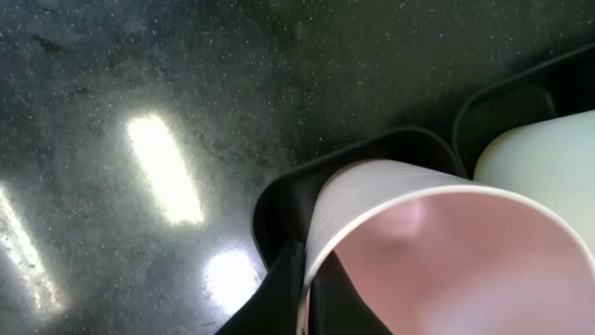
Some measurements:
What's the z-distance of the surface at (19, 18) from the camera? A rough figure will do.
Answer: 6 in
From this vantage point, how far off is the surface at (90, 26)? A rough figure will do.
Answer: 6 in
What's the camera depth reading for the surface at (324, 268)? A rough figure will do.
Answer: 3 in
